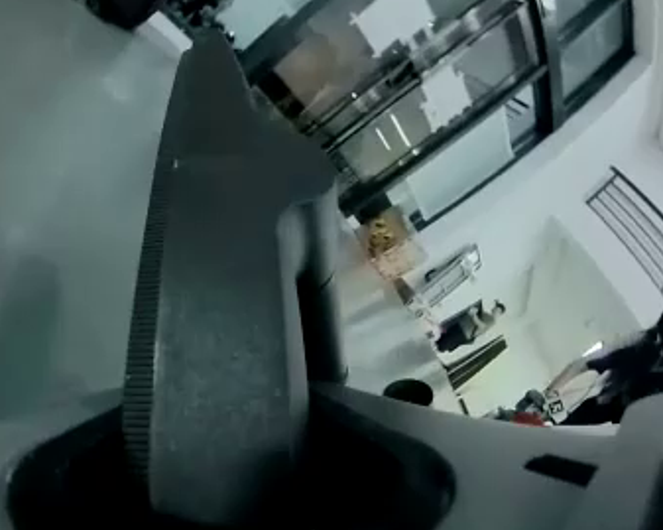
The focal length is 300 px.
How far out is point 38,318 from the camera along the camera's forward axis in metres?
0.196

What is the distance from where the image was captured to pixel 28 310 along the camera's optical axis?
188mm

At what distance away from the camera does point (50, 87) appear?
0.324 metres

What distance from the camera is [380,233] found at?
3019 mm

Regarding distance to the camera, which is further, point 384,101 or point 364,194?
point 364,194

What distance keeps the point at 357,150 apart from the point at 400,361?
5.650 feet

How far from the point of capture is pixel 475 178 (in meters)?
3.437

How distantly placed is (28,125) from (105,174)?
0.500ft

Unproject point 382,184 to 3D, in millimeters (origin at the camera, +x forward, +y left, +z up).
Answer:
(2909, -511, 763)

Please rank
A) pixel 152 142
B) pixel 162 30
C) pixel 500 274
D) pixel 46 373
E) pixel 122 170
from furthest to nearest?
pixel 500 274, pixel 162 30, pixel 152 142, pixel 122 170, pixel 46 373

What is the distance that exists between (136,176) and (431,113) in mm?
2703

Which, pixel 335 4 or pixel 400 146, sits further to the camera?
pixel 400 146

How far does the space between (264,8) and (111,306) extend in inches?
81.18

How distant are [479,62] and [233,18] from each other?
2.093m

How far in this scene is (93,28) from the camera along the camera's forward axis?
1.870 ft

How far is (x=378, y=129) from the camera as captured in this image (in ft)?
8.083

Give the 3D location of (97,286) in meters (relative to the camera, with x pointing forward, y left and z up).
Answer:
(0.281, 0.273, -0.034)

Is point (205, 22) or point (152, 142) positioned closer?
point (152, 142)

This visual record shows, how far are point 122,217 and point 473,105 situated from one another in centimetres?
313.8

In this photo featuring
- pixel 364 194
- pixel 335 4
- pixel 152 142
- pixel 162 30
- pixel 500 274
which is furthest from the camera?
pixel 500 274

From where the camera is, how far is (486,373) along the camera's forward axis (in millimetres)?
7723

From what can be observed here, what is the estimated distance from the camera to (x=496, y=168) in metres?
3.454

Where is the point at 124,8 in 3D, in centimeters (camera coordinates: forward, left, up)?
(71.0, 72.1, 101.3)
